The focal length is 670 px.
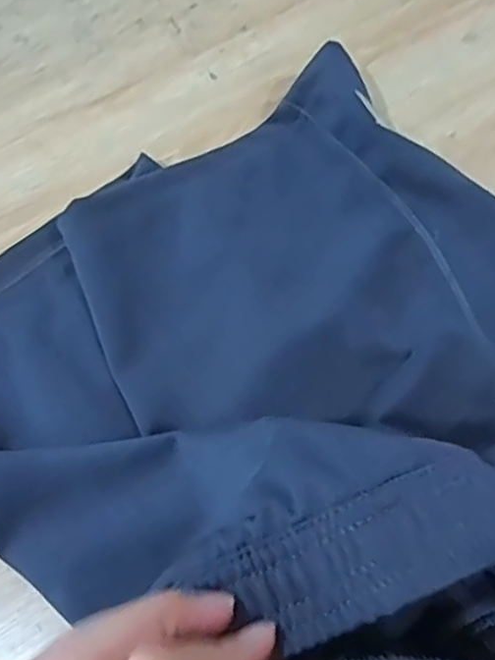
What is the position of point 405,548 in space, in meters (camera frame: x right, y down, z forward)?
(0.048, 0.067, 0.198)

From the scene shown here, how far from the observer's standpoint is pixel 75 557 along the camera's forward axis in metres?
0.339

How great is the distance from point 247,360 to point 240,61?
0.225 meters

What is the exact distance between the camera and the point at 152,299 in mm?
390

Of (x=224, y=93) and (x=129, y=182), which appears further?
(x=224, y=93)

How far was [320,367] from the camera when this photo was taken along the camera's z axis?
37.2 cm

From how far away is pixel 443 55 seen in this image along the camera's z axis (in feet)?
1.550

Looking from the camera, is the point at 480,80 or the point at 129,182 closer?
the point at 129,182

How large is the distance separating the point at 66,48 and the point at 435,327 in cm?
32.4

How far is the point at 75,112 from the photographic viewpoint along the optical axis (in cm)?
47.1

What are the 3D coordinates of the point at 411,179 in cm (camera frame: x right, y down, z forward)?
(9.9, -8.9, 40.9)

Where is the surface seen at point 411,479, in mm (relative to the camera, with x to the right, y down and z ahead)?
(52, 48, 206)

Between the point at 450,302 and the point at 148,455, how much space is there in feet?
0.637

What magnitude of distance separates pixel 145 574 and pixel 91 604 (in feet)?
0.107

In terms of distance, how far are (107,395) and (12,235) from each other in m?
0.131

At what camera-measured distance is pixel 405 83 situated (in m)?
0.462

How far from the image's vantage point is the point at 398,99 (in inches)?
18.10

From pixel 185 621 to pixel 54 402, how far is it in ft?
0.719

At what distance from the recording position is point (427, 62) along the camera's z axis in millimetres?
470

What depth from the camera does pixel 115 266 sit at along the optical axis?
1.294ft
